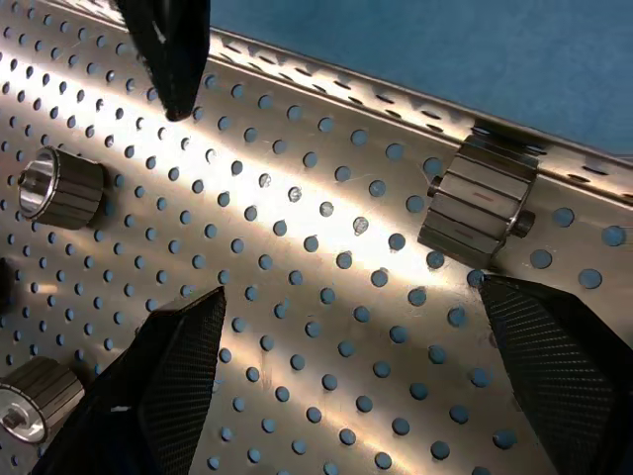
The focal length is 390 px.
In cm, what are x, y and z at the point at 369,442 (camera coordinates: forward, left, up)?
(16.4, -2.2, -8.6)

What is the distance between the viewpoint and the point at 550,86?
14.5 cm

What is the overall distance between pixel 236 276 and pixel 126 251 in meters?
0.07

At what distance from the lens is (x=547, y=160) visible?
125mm

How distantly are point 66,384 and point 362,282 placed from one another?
17.6 centimetres

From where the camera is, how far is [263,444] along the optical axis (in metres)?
0.18

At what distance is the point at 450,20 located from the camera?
0.16 m

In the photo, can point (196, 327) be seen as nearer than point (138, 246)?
Yes

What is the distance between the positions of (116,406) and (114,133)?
0.673 feet

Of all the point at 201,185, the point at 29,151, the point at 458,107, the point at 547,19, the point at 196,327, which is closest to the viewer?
the point at 196,327

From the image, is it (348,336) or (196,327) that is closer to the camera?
(196,327)

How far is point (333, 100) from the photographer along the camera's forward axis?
17.3cm

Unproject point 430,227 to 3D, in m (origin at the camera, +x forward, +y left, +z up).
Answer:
(0.133, -0.038, 0.004)

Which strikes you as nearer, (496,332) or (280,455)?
(496,332)

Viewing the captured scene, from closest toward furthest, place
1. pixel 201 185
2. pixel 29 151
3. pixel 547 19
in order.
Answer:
1. pixel 547 19
2. pixel 201 185
3. pixel 29 151

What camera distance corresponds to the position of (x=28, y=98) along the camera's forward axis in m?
0.25

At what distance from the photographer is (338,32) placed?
0.568 feet

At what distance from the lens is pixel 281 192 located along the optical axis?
183 mm

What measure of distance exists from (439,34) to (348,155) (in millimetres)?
61

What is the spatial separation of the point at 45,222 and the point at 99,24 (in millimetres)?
122

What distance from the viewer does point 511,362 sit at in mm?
89

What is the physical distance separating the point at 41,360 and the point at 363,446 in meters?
0.19

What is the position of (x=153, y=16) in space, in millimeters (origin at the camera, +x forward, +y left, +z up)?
(76, 32, 44)
